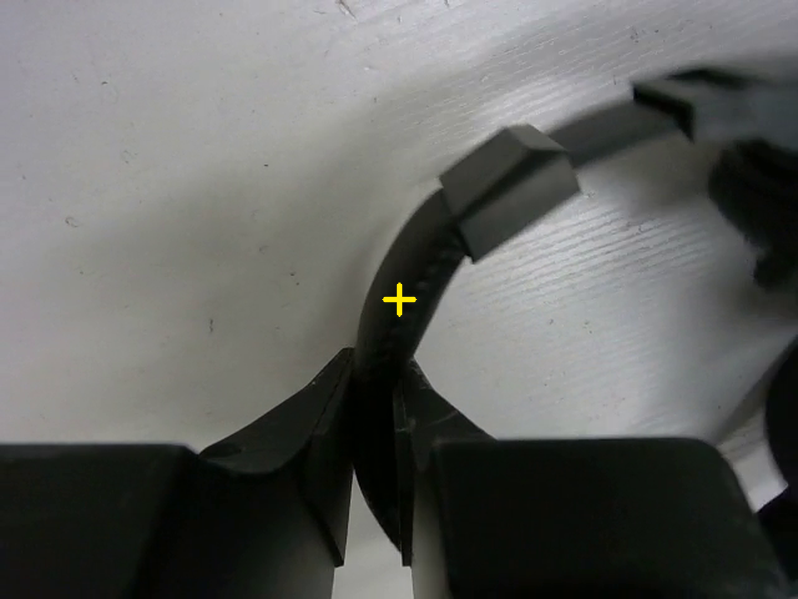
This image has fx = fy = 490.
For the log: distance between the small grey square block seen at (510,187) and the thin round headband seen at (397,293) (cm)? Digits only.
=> 3.4
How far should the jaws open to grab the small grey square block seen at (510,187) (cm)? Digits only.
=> 2.5
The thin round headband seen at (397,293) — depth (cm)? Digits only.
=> 10.9
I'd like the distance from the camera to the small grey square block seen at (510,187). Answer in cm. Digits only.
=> 9.4
